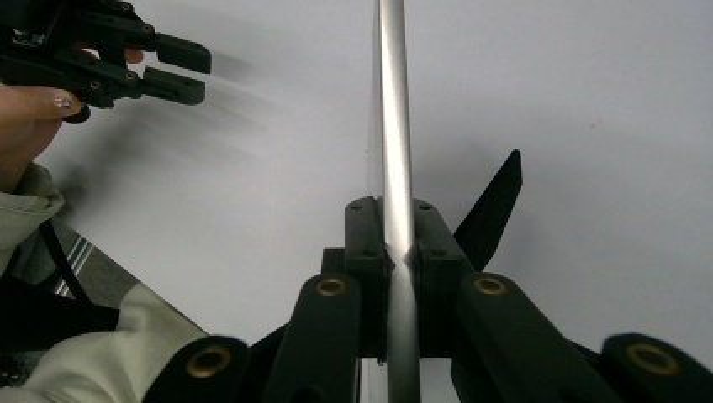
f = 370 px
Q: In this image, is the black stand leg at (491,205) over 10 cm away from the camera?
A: Yes
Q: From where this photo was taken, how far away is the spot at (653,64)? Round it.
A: 23 cm
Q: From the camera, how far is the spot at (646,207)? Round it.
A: 22 cm
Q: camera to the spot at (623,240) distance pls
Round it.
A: 22 cm
